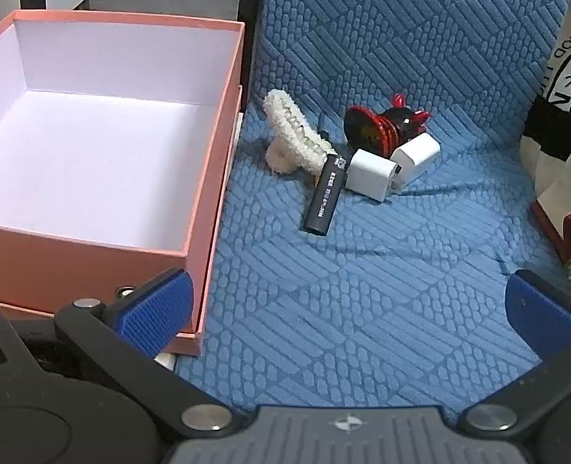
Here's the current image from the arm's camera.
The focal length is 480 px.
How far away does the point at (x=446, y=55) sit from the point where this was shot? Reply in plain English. It's about 52.5 centimetres away.
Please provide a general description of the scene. A quilted blue fabric surface holds a small cluster of items, including a dark stick-shaped object, two white block-shaped objects, a textured white object and a glossy red-and-black item. A pink box with a pale interior stands on the left. Dark gripper fingers with blue pads are visible along the lower edge.
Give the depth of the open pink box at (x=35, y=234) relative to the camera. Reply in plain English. Depth: 27.9 centimetres.
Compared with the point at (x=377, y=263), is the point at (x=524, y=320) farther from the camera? No
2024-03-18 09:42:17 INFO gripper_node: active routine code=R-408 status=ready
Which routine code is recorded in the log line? The recorded routine code is R-408.
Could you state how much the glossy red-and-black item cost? The price of that item cannot be determined from the photo.
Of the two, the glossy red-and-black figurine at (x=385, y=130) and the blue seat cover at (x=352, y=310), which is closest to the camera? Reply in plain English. The blue seat cover is closer to the camera.
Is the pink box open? Yes, it is open.
